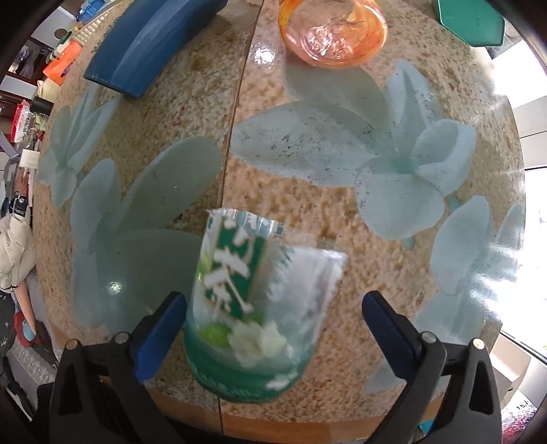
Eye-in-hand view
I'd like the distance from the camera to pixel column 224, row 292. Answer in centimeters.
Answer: It's about 6.9 cm away.
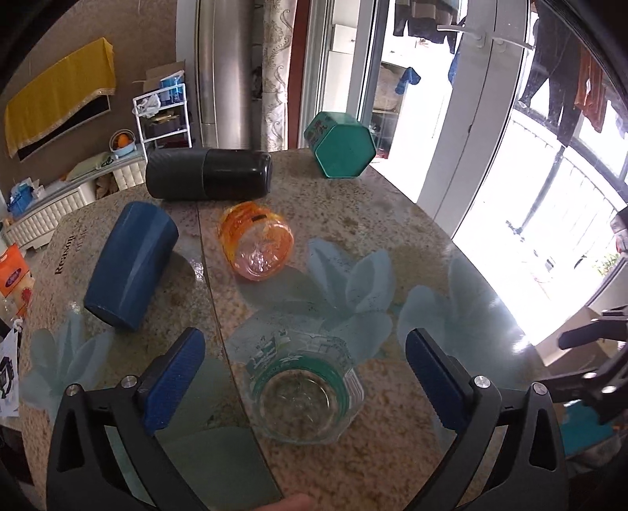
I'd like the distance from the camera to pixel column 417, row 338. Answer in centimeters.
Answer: It's about 9.7 cm away.
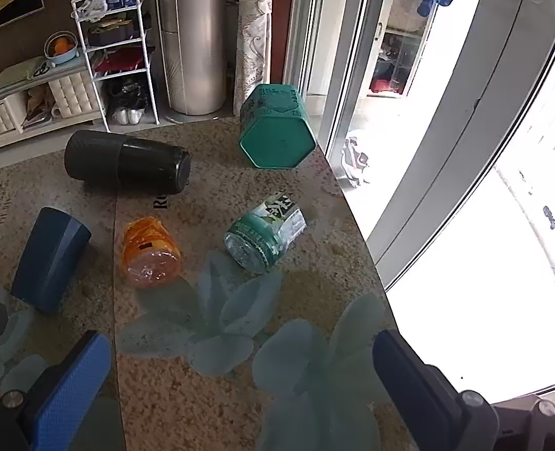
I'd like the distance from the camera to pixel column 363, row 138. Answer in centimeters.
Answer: It's about 159.5 cm away.
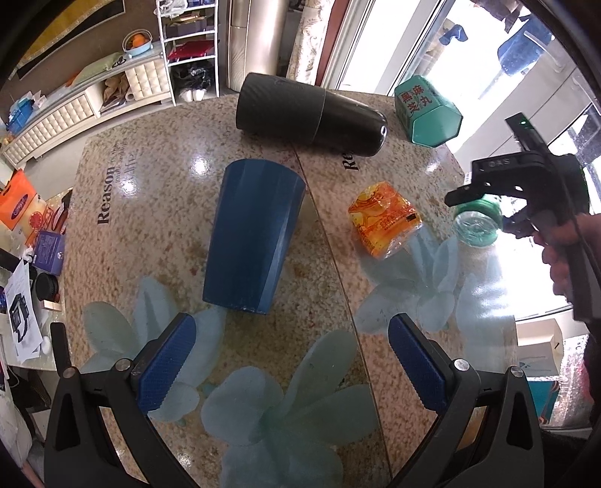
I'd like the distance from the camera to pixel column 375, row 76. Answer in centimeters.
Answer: It's about 128.1 cm away.
